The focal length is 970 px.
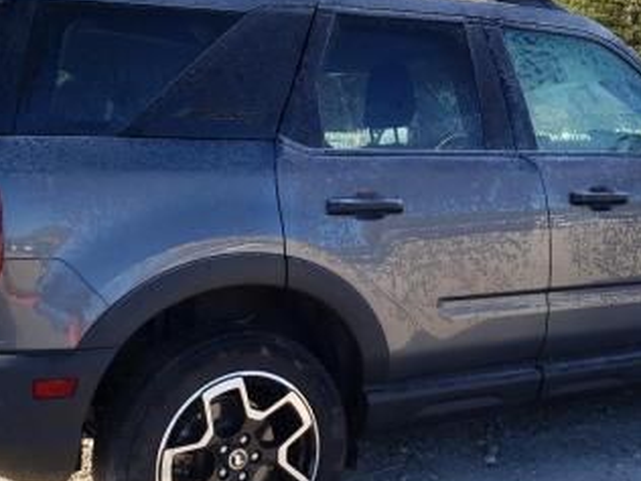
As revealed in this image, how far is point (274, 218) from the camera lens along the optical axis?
3143mm

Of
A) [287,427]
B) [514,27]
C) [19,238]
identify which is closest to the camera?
[19,238]

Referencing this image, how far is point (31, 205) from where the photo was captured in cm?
279

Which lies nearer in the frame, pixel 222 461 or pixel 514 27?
pixel 222 461

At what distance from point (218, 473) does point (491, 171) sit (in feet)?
4.85

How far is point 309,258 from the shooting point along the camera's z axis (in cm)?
319

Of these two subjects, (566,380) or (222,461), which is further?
(566,380)

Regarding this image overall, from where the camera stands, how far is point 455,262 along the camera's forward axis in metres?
3.48

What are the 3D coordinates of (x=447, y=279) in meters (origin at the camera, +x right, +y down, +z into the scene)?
(0.46, 0.14, 3.47)

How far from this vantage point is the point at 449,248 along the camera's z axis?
11.4 feet

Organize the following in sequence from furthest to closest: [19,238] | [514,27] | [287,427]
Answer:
1. [514,27]
2. [287,427]
3. [19,238]

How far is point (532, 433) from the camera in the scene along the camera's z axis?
4551mm

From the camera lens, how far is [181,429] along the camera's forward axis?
310 cm

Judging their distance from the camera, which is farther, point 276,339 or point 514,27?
point 514,27

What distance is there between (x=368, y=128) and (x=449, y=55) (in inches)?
19.6

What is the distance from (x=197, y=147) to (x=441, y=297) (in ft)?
3.38

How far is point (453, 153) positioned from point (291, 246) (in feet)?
2.62

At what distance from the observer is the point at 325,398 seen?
10.8ft

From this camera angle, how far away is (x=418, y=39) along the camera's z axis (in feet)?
12.0

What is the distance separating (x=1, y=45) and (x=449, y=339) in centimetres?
181

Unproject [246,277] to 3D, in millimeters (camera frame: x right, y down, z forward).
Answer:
(-235, 117, 3101)

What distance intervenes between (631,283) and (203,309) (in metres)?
1.80

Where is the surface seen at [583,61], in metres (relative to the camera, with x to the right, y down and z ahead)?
(1.10, -0.75, 4.07)
